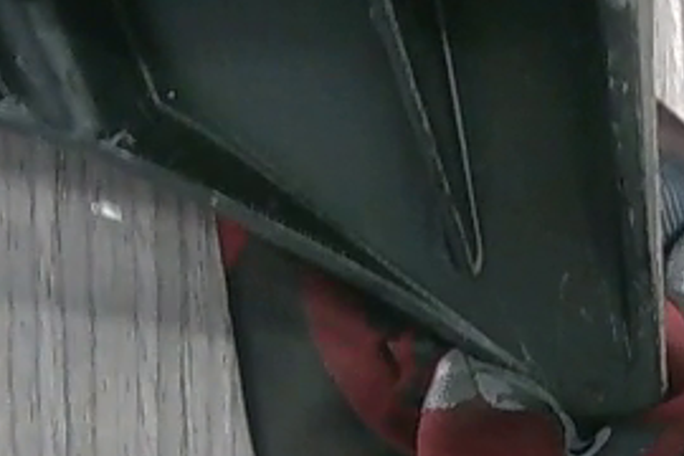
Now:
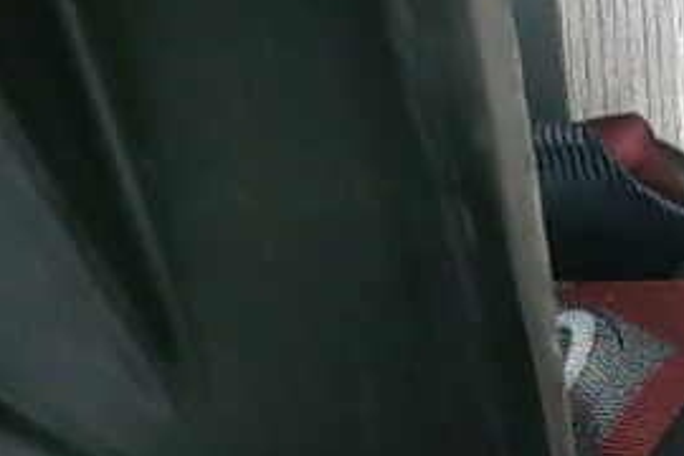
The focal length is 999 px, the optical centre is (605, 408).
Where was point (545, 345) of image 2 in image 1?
moved
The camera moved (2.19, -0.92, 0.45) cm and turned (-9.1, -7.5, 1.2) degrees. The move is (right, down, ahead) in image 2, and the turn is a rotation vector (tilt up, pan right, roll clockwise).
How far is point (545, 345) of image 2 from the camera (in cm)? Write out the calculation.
In image 1: it moved, so can't triangulate
Depth: about 6.1 cm
